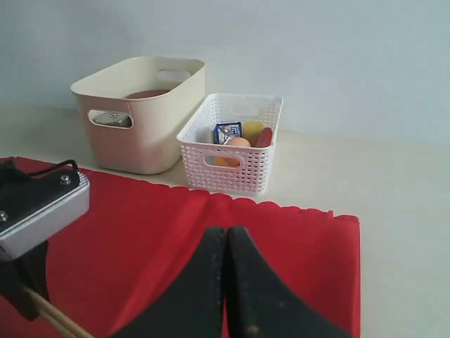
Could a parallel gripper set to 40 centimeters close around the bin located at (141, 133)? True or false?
True
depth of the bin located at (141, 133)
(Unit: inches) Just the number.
21.5
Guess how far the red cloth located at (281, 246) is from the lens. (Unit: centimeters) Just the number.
43.5
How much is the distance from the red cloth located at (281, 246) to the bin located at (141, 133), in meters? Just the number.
0.274
